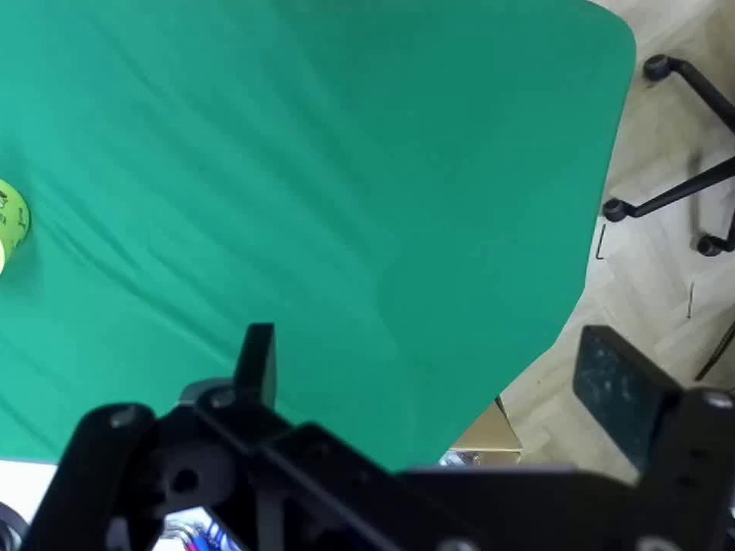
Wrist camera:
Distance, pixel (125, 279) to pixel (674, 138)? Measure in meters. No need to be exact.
Roughly 1.69 meters
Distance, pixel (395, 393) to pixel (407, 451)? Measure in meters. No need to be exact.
Roughly 0.12 meters
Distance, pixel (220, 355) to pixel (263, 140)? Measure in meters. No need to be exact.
Roughly 0.28 meters
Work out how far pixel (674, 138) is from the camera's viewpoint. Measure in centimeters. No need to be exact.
Roughly 175 centimeters
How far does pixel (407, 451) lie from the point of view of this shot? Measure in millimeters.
Roughly 864 millimeters
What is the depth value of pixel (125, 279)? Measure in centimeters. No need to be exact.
Roughly 62 centimeters
